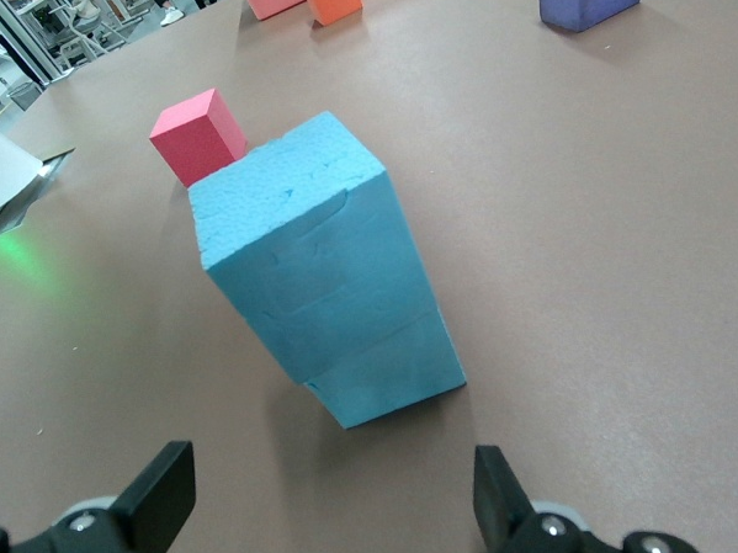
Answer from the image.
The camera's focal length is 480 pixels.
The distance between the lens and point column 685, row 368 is 19.1 cm.
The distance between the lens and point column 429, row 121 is 40.0 cm.
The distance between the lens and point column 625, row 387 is 19.4 cm.
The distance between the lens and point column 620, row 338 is 21.0 cm.
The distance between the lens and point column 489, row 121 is 36.8 cm.
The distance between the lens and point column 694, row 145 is 27.5 cm.
